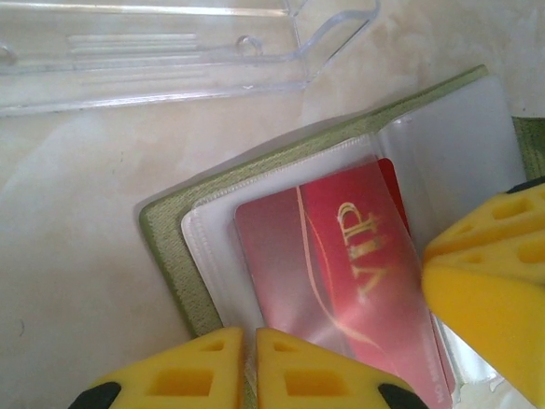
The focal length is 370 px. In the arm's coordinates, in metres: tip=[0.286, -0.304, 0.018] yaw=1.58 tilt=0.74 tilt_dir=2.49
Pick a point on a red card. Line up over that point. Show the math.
Red card: at (345, 265)
Spot straight below the gripper: (241, 342)
Gap right in the image ~ 0.027 m
Gap up in the image ~ 0.021 m
Image right, in the arm's axes = (cos(yaw), sin(yaw)) = (cos(1.58), sin(1.58)) = (-0.009, 1.000)
Image up, in the arm's axes = (-sin(yaw), cos(yaw)) = (-1.000, -0.009)
Move = gap right * image right + gap up * image up = 0.027 * (-0.009, 1.000) + 0.021 * (-1.000, -0.009) = (-0.021, 0.027) m
New position = tip + move = (0.286, -0.304) + (-0.021, 0.027) = (0.265, -0.277) m
Length of the move = sqrt((-0.021)**2 + 0.027**2) = 0.034 m
Lined up already (within 0.02 m)? 0.034 >= 0.02, so no
